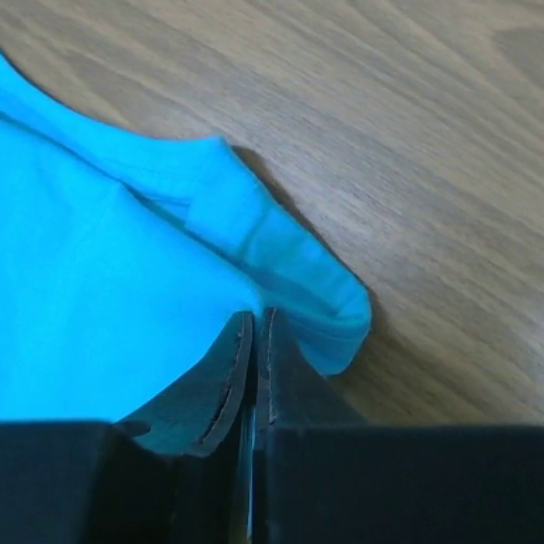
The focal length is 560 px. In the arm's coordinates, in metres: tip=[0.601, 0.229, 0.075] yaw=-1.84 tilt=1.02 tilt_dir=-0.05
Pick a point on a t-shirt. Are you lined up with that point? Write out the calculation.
T-shirt: at (38, 261)
Spot straight below the gripper: (298, 320)
Offset right in the picture ≈ -0.092 m
Offset up in the picture ≈ 0.021 m
Picture right, in the arm's axes = (cos(yaw), sin(yaw)) = (cos(-1.84), sin(-1.84)) = (-0.266, -0.964)
Picture up, in the arm's axes = (-sin(yaw), cos(yaw)) = (0.964, -0.266)
Move = offset right × picture right + offset up × picture up = -0.092 × (-0.266, -0.964) + 0.021 × (0.964, -0.266) = (0.045, 0.083) m
Target = tip + move = (0.601, 0.229) + (0.045, 0.083) = (0.646, 0.312) m
Distance to move = √(0.045² + 0.083²) = 0.094 m
Lined up (within 0.02 m)? 0.094 ≥ 0.02, so no
